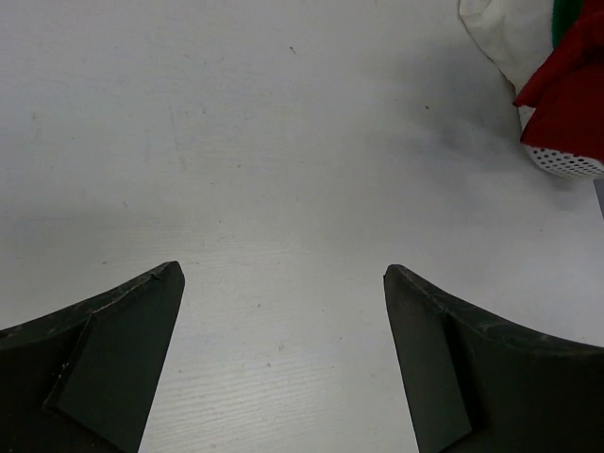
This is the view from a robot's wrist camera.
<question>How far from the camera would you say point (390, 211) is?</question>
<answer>About 44.4 cm.</answer>
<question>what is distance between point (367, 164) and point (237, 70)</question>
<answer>About 18.1 cm.</answer>
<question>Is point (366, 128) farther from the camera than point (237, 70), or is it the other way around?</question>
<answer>Point (366, 128).</answer>
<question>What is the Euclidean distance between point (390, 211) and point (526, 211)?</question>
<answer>About 26.7 cm.</answer>
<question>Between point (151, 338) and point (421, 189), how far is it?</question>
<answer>About 42.0 cm.</answer>
